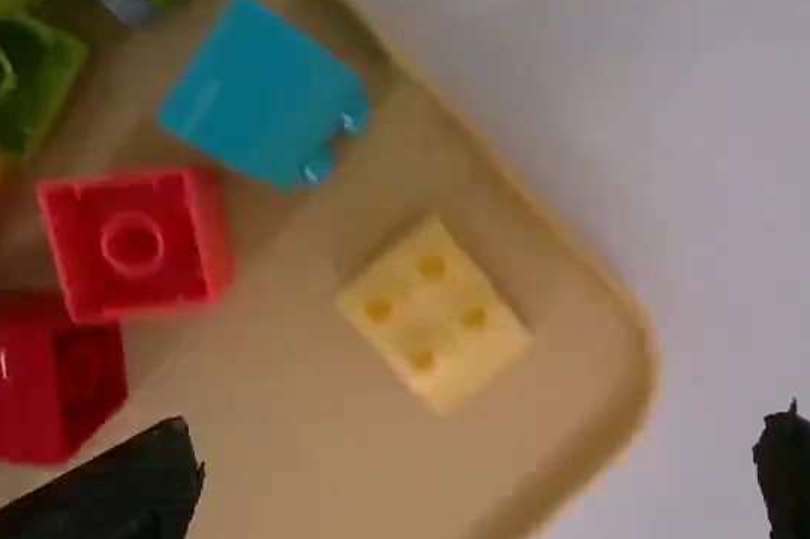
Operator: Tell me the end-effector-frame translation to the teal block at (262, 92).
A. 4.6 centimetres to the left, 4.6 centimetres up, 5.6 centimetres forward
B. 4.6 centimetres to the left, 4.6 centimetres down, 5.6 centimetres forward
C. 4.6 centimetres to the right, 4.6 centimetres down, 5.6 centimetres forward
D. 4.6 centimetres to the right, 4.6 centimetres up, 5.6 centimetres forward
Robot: A
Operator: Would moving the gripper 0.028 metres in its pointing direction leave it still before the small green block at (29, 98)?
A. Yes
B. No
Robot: A
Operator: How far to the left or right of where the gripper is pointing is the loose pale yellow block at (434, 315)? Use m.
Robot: 0.011 metres to the left
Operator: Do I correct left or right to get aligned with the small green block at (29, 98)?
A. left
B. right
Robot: A
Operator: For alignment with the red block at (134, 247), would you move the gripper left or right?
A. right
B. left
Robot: B
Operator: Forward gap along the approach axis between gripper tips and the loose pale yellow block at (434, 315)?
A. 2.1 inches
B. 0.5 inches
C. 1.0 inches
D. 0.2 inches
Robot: A
